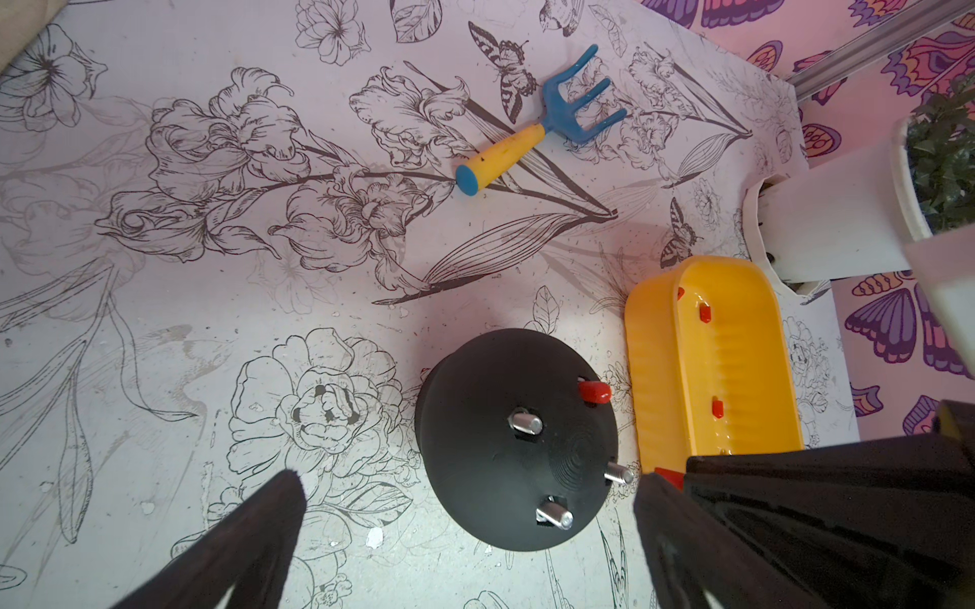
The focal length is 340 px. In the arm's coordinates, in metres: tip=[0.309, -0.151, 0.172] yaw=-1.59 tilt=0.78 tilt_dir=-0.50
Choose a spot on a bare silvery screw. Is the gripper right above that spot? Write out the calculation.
Bare silvery screw: pixel (550, 512)
Spot straight below the gripper: (373, 422)
Gap right in the picture ≈ 0.061 m
Gap up in the picture ≈ -0.028 m
Picture right, in the arm's axes = (cos(yaw), sin(yaw)) = (cos(-1.59), sin(-1.59)) = (-0.019, -1.000)
Picture up, in the arm's axes = (-sin(yaw), cos(yaw)) = (1.000, -0.019)
Move = gap right * picture right + gap up * picture up = 0.061 * (-0.019, -1.000) + (-0.028) * (1.000, -0.019) = (-0.029, -0.060) m
Target = tip + move = (0.309, -0.151) + (-0.029, -0.060) = (0.280, -0.211) m
Distance to move = sqrt((-0.029)^2 + (-0.060)^2) = 0.067 m
Lined up (within 0.02 m)? 0.067 >= 0.02, so no
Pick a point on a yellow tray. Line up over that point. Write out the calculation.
Yellow tray: pixel (695, 362)
Spot straight below the gripper: (373, 422)
Gap right in the picture ≈ 0.352 m
Gap up in the picture ≈ 0.042 m
Picture right, in the arm's axes = (cos(yaw), sin(yaw)) = (cos(-1.59), sin(-1.59)) = (-0.019, -1.000)
Picture up, in the arm's axes = (-sin(yaw), cos(yaw)) = (1.000, -0.019)
Move = gap right * picture right + gap up * picture up = 0.352 * (-0.019, -1.000) + 0.042 * (1.000, -0.019) = (0.035, -0.353) m
Target = tip + move = (0.309, -0.151) + (0.035, -0.353) = (0.344, -0.504) m
Distance to move = sqrt(0.035^2 + (-0.353)^2) = 0.355 m
Already lined up (within 0.02 m)? 0.355 >= 0.02, so no
